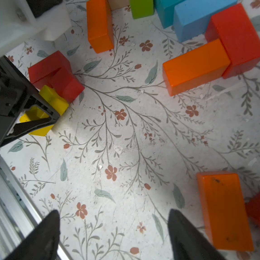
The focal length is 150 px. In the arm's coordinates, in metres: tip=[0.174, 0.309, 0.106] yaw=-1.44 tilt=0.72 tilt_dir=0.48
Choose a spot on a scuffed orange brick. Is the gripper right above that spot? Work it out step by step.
Scuffed orange brick: pixel (223, 211)
Where the gripper would land: (139, 193)
Offset right in the picture ~ 0.079 m
Offset up in the picture ~ -0.005 m
Picture right, in the arm's axes = (cos(yaw), sin(yaw)) = (cos(-1.44), sin(-1.44)) = (0.130, -0.991)
Picture up, in the arm's axes = (-sin(yaw), cos(yaw)) = (0.991, 0.130)
Move = offset right * picture right + offset up * picture up = 0.079 * (0.130, -0.991) + (-0.005) * (0.991, 0.130) = (0.005, -0.079) m
Target = tip + move = (0.174, 0.309) + (0.005, -0.079) = (0.179, 0.230) m
Distance to move = sqrt(0.005**2 + (-0.079)**2) = 0.079 m
Lined up (within 0.02 m)? 0.079 >= 0.02, so no
